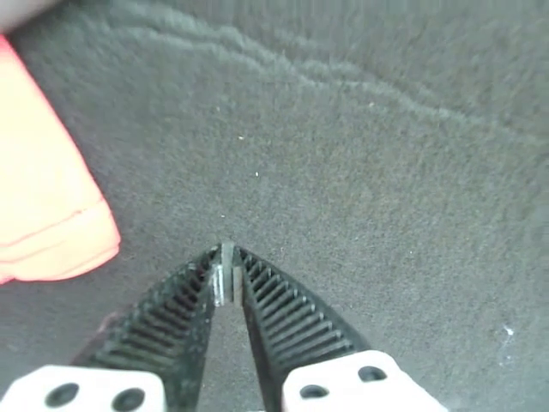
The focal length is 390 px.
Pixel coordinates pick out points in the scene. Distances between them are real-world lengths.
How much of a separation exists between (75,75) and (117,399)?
5.78 inches

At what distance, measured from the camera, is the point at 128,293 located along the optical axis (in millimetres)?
213

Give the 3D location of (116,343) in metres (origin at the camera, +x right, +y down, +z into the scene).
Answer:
(-0.035, 0.031, 0.085)

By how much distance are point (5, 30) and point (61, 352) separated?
17.0 cm

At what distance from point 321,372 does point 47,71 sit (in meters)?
0.169

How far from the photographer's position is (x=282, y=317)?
9.7 centimetres

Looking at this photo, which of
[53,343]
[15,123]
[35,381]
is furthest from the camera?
[53,343]

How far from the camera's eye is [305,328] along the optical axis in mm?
93

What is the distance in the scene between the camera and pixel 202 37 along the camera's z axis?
0.161 metres

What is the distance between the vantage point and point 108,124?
0.585ft

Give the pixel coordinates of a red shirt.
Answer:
[39,197]

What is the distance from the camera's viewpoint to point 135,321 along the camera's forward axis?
0.091m

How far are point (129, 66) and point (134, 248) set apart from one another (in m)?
0.089

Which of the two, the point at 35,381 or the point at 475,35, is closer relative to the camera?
the point at 35,381

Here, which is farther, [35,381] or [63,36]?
[63,36]

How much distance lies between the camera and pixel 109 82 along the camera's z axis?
171mm

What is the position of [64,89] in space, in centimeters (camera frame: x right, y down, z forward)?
(-9.3, -5.0, 17.2)

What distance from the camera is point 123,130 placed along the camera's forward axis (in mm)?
179
